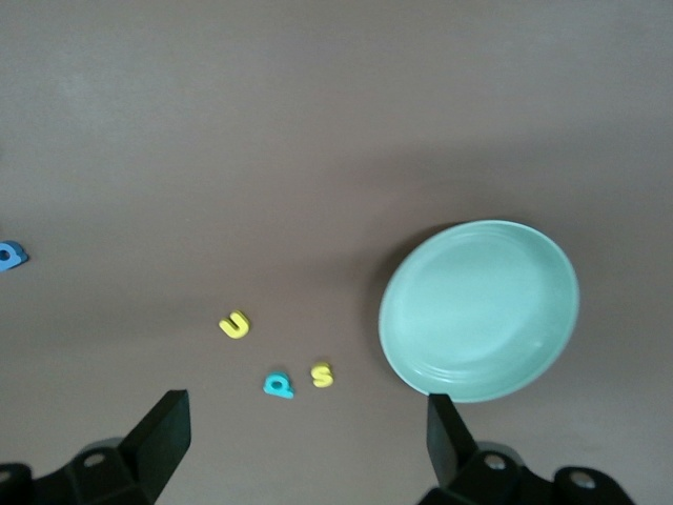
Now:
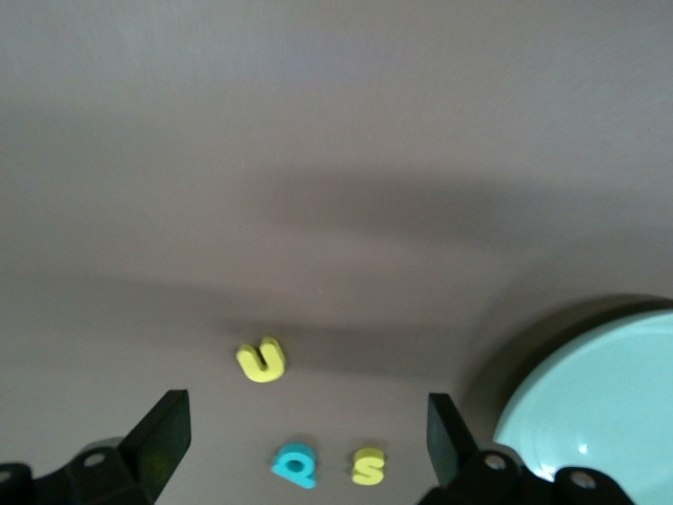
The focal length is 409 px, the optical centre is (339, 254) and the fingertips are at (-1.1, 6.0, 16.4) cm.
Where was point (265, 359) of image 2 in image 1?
[236, 323]
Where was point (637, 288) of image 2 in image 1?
[446, 220]
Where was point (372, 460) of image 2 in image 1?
[323, 369]
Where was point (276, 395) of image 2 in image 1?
[251, 343]
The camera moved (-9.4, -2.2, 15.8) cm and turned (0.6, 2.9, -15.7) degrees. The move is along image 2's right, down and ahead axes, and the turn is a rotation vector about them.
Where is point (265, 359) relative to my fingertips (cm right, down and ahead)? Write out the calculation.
In image 1: (236, 323)
Lens distortion: small
Without the rotation = (236, 323) rotated by (-0.6, -2.9, 15.7) degrees = (198, 295)
Parallax in x = 198 - 265 = -67 px
Pixels from centre = 198 - 339 = -141 px
Depth = (focal length * move right - pixels from centre * move ahead) / parallax = (409 * (-9.4) - (-141) * 15.8) / (-67) = (-3844.6 - (-2227.8)) / (-67) = -1616.8 / (-67) = 24.1 cm
Right of the camera = (x - centre x) * depth / focal length = (265 - 339) * 24.1 / 409 = -4.4 cm
Down from the camera = (y - centre y) * depth / focal length = (359 - 254) * 24.1 / 409 = 6.2 cm
From the fingertips = (right, down, depth) - fingertips = (-4.4, 6.2, 24.1) - (-1.1, 6.0, 16.4) = (-3.3, 0.2, 7.7) cm
Between the fingers? no
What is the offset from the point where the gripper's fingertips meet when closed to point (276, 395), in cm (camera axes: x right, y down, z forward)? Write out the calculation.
In image 1: (251, 343)
Lens distortion: small
Without the rotation = (251, 343) rotated by (-0.6, -2.9, 15.7) degrees = (207, 318)
Parallax in y = 318 - 395 = -77 px
Pixels from centre = 318 - 254 = 64 px
Depth = (focal length * move down - pixels from centre * move ahead) / parallax = (409 * (-2.2) - 64 * 15.8) / (-77) = (-899.8 - 1011.2) / (-77) = -1911 / (-77) = 24.8 cm
Right of the camera = (x - centre x) * depth / focal length = (276 - 339) * 24.8 / 409 = -3.8 cm
Down from the camera = (y - centre y) * depth / focal length = (395 - 254) * 24.8 / 409 = 8.5 cm
From the fingertips = (right, down, depth) - fingertips = (-3.8, 8.5, 24.8) - (-1.1, 6.0, 16.4) = (-2.7, 2.5, 8.4) cm
Between the fingers? no
